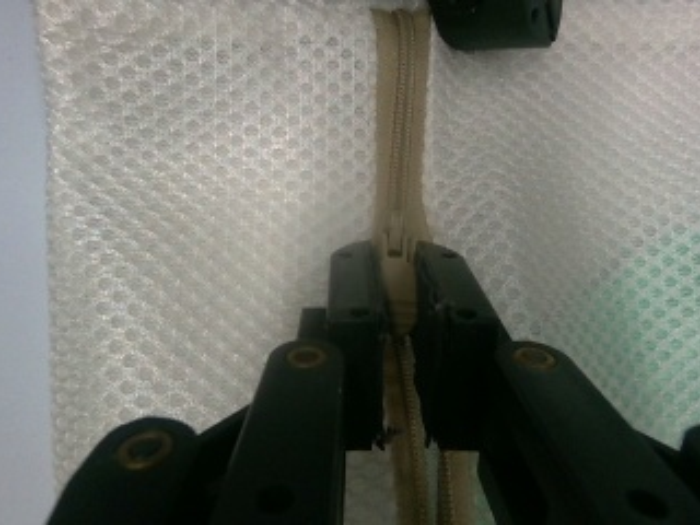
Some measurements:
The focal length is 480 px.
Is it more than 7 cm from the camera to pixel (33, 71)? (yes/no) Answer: yes
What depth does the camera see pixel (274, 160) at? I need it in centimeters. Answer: 11.5
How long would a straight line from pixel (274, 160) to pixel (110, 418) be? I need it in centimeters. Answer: 7.1
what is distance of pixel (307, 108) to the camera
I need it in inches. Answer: 4.5
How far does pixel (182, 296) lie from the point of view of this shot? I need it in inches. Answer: 4.3
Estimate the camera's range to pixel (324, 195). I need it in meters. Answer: 0.111
